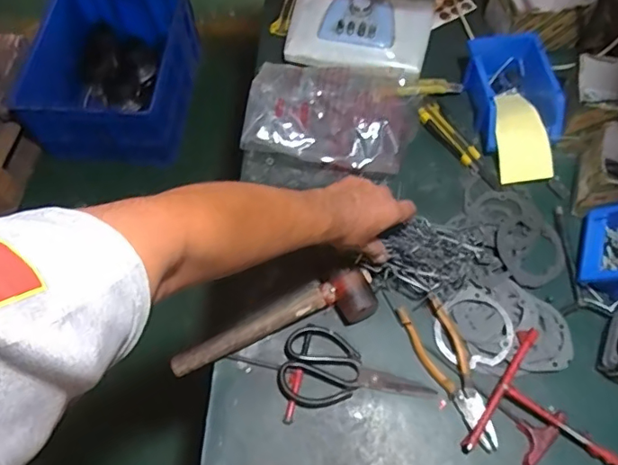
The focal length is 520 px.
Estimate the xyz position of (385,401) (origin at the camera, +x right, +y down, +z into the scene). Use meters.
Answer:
(0.097, 0.214, 0.666)

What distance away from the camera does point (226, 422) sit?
662 mm

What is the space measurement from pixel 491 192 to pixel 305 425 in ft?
1.440

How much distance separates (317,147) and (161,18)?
1179 millimetres

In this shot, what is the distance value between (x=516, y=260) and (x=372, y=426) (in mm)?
308

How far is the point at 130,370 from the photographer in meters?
1.306

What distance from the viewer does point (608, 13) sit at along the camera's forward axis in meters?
0.853

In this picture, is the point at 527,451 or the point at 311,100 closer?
the point at 527,451

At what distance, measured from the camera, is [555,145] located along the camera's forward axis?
0.840 m

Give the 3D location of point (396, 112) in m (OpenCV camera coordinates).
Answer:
(0.137, -0.188, 0.825)

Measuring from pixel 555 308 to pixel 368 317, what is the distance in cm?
25.6

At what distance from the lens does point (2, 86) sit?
1.549 m

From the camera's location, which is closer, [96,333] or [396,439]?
[96,333]

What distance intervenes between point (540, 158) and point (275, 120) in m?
0.401

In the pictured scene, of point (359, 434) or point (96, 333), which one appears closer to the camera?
point (96, 333)

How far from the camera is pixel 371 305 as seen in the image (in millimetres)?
682

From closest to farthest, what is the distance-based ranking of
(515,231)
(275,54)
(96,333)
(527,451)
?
(96,333) < (527,451) < (515,231) < (275,54)

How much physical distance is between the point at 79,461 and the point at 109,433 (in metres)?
0.085

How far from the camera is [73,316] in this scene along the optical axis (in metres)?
0.240

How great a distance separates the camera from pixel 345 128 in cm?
78.2

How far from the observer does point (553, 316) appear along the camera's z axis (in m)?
0.706

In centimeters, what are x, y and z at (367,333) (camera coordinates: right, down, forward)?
(8.0, 13.8, 72.1)

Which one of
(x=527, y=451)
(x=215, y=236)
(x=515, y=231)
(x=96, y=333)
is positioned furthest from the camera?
(x=515, y=231)
